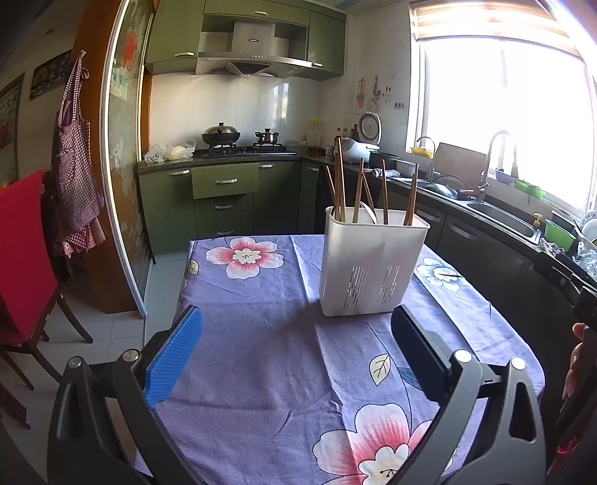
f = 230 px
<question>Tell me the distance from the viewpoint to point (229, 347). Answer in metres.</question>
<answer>0.276</answer>
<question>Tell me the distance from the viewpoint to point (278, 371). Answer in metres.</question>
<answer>0.250</answer>
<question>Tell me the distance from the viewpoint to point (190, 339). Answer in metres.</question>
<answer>0.094</answer>
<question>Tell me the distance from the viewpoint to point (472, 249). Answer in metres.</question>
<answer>0.674</answer>
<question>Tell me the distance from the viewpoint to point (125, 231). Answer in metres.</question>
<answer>1.020</answer>
